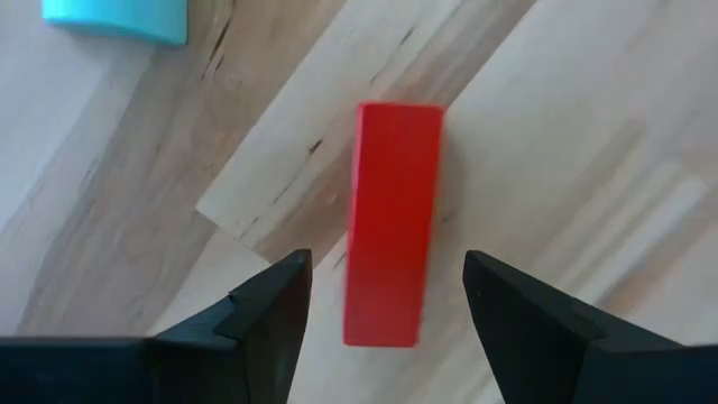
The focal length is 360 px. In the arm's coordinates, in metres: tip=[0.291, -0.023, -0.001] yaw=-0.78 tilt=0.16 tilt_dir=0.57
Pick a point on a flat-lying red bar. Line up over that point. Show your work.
Flat-lying red bar: pixel (393, 219)
Spot straight below the gripper: (395, 268)
Error right in the image ≈ -0.001 m
Error up in the image ≈ 0.015 m
Image right, in the arm's axes = (cos(yaw), sin(yaw)) = (cos(-0.78), sin(-0.78)) = (0.711, -0.703)
Image up, in the arm's axes = (-sin(yaw), cos(yaw)) = (0.703, 0.711)
Move = error right × image right + error up × image up = -0.001 × (0.711, -0.703) + 0.015 × (0.703, 0.711) = (0.010, 0.011) m
New position = tip + move = (0.291, -0.023) + (0.010, 0.011) = (0.301, -0.012) m
Distance to move = √(0.010² + 0.011²) = 0.015 m
Lined up before moving (within 0.02 m)? 0.015 < 0.02, so yes
